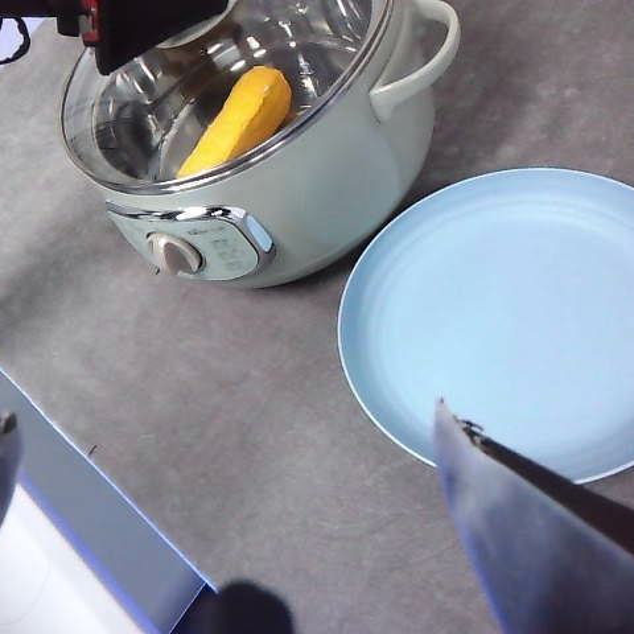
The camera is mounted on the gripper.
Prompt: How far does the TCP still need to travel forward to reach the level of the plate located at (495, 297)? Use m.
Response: That'd be 0.23 m.

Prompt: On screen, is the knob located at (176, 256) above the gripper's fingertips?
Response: Yes.

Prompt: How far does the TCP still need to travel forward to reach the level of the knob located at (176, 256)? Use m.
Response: That'd be 0.26 m.

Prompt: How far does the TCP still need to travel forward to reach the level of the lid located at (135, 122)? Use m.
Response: That'd be 0.38 m.

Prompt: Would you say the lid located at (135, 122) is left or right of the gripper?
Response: That's left.

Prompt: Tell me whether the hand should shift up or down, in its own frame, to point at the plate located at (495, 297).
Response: Shift down.

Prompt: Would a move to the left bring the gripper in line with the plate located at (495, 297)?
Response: no

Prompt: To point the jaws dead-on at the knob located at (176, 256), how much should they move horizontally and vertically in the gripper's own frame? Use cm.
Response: You'd move 4 cm left and 3 cm down.

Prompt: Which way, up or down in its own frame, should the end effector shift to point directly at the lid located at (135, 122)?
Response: Move up.

